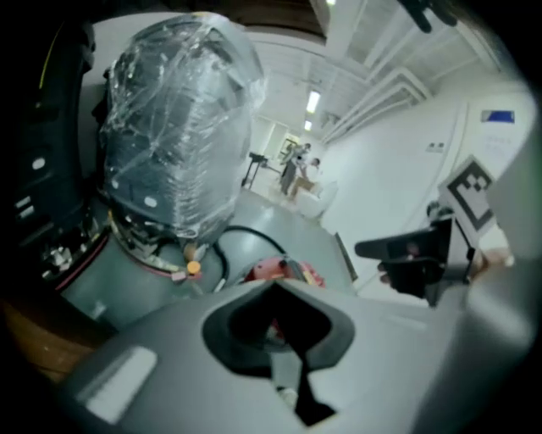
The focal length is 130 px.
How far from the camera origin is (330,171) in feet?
11.81

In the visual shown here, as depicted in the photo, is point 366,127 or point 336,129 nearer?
point 366,127

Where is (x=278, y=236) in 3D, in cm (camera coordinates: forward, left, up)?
(124.3, -6.3, -18.2)

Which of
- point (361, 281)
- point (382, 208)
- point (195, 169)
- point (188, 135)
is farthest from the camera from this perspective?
point (382, 208)

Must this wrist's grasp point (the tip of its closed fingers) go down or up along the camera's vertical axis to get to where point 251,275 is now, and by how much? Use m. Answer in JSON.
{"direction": "down", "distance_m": 0.089}

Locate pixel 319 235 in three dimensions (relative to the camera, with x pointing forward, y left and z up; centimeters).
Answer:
(170.5, -66.6, -24.6)

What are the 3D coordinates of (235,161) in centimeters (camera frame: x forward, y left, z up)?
(59.1, 17.7, 27.8)

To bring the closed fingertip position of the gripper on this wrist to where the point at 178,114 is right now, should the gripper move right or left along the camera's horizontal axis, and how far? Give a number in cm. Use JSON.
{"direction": "left", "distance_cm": 27.0}

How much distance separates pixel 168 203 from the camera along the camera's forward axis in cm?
38.3

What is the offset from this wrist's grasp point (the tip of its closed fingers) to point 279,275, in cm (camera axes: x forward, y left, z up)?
(20.3, -1.1, -9.8)

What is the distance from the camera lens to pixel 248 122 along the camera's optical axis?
509 millimetres

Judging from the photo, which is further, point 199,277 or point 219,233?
point 219,233

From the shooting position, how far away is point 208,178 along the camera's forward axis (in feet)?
1.46

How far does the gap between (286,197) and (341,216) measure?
1.68m

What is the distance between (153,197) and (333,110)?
4432 millimetres

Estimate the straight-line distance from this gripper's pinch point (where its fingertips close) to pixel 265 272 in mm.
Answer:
212

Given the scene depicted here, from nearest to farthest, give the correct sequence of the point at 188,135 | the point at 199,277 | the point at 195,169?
the point at 188,135, the point at 195,169, the point at 199,277

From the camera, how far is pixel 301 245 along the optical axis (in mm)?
1280

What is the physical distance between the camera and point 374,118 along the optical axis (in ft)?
5.85

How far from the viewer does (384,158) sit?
1309 mm

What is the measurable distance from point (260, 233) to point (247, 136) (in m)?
0.78

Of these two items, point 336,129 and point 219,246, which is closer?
point 219,246

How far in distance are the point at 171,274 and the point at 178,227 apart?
0.810 ft

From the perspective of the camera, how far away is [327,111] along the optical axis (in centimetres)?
301.9

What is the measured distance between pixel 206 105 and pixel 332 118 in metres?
4.50

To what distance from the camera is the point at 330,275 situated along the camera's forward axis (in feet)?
3.42

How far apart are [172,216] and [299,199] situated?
2.69m
